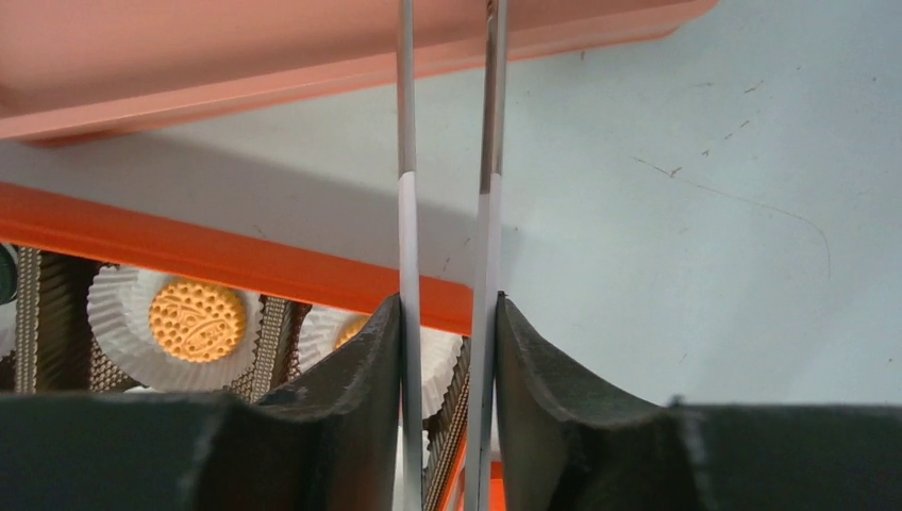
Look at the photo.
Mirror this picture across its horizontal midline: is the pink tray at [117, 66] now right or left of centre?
Left.
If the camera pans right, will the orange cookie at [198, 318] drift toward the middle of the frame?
No.
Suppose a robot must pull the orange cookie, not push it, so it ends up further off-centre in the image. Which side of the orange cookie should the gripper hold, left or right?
Left.
